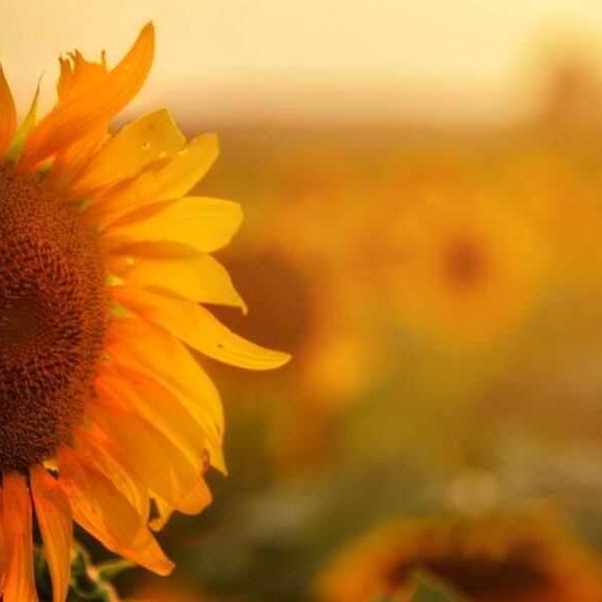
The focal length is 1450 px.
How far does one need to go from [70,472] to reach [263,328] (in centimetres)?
269

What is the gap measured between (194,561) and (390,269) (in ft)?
6.85

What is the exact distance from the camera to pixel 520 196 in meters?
5.70

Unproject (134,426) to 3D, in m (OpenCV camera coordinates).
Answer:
(-0.08, 0.06, 0.72)

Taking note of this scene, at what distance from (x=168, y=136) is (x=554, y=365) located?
13.1ft

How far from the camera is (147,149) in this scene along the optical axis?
707 mm

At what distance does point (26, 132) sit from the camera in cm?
69

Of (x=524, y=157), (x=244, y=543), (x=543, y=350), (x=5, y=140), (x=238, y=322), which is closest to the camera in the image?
(x=5, y=140)

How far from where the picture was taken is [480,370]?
14.6 feet

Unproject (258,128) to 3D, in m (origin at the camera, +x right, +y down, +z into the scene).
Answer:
(-0.31, -1.24, 10.54)

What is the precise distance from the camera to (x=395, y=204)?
475 cm

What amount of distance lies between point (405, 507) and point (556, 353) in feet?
8.55

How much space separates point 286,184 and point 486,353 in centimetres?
121

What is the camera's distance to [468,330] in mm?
4398

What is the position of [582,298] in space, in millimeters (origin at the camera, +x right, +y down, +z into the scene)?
(1160, -7, 6061)

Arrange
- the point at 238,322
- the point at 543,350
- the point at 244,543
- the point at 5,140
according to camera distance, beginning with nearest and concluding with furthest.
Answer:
the point at 5,140
the point at 244,543
the point at 238,322
the point at 543,350

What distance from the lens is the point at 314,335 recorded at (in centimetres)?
343

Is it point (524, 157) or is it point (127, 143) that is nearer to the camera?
point (127, 143)

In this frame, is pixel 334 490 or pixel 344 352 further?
pixel 344 352

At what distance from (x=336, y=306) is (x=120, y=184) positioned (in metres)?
2.77

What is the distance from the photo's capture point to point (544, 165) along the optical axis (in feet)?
20.2

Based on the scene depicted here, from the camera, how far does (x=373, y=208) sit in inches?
187

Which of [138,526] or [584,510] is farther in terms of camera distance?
[584,510]
